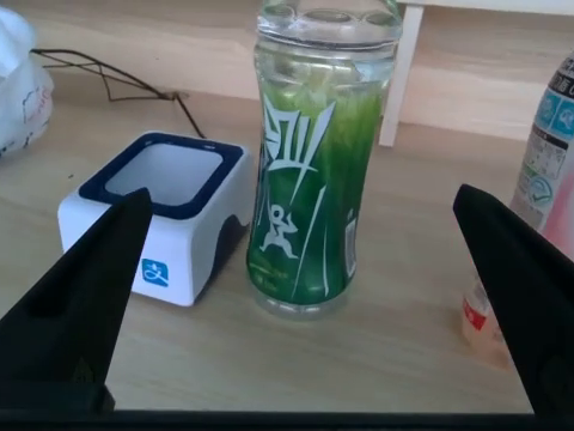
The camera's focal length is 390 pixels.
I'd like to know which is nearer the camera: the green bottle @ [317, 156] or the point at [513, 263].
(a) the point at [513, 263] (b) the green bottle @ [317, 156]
a
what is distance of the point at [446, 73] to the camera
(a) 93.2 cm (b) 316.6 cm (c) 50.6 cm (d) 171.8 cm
c
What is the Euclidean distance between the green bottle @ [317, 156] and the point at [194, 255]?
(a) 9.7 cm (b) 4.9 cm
a
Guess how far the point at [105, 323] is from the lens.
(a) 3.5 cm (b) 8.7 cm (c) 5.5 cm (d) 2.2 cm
b
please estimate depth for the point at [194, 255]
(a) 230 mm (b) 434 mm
a
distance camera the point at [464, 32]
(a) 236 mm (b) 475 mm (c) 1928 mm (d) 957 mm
b
